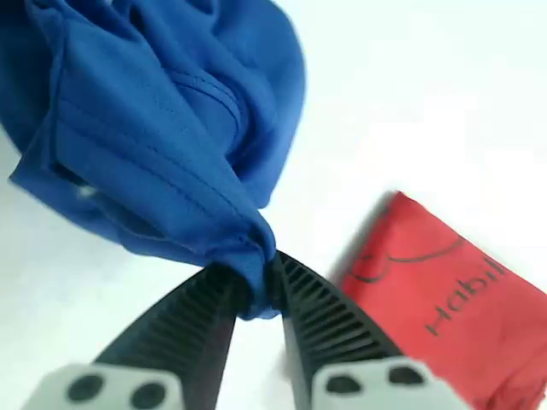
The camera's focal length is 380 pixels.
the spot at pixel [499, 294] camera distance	0.249 meters
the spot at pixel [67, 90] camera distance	0.108 meters
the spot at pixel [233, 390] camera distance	0.221 meters
